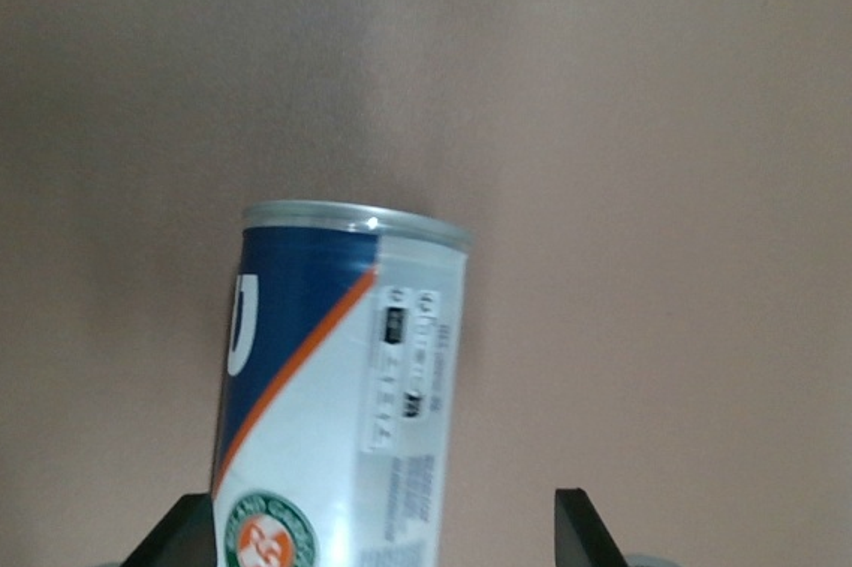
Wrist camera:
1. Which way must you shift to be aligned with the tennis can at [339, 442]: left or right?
left
